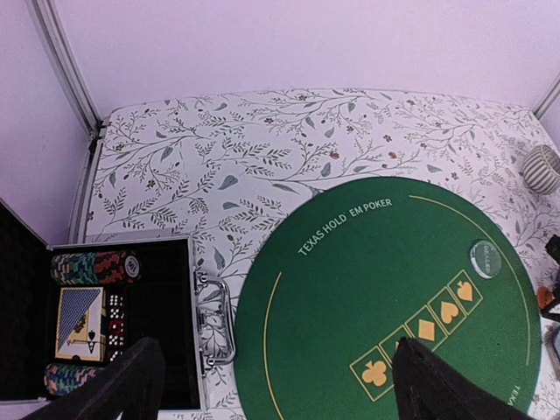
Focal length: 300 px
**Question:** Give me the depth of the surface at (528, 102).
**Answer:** Around 25.2 inches.

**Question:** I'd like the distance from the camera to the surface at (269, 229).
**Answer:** Around 15.5 inches.

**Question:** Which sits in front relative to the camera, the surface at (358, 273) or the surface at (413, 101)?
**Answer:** The surface at (358, 273).

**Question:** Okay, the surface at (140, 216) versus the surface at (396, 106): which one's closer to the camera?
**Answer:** The surface at (140, 216).

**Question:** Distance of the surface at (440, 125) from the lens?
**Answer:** Around 21.1 inches.

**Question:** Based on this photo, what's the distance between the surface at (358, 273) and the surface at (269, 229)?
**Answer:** Around 5.1 inches.

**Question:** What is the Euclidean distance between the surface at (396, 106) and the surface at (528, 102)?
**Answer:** Around 20.8 inches.

